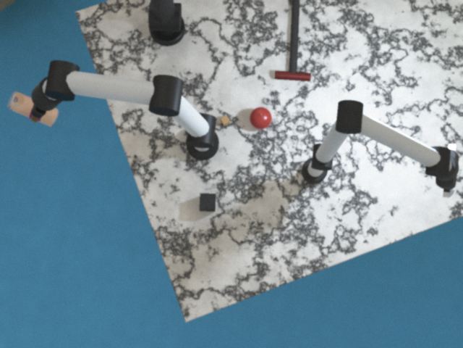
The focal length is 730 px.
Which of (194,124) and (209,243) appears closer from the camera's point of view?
(194,124)

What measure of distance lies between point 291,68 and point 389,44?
328 mm

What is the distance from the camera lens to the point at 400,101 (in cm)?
227.1

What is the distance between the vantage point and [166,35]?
89.05 inches

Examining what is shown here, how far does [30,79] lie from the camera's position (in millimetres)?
2934

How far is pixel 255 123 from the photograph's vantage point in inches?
86.46

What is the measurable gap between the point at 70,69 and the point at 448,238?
1.68 m

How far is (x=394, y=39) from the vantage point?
2313 millimetres

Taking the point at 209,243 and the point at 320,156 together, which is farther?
the point at 209,243

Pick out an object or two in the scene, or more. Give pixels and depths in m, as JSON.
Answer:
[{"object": "hammer", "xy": [294, 50], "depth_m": 2.272}]

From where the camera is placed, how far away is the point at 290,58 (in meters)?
2.27

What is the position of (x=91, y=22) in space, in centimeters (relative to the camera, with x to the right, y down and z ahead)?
(-44.1, -47.5, 230.6)

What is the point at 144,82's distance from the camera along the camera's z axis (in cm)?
179.2

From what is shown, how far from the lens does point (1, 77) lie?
293.3cm

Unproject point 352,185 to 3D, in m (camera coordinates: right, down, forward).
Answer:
(0.366, 0.034, 2.213)

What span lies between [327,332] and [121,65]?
125.7 centimetres

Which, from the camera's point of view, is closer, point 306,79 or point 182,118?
point 182,118

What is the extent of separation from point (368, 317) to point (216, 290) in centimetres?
86.3
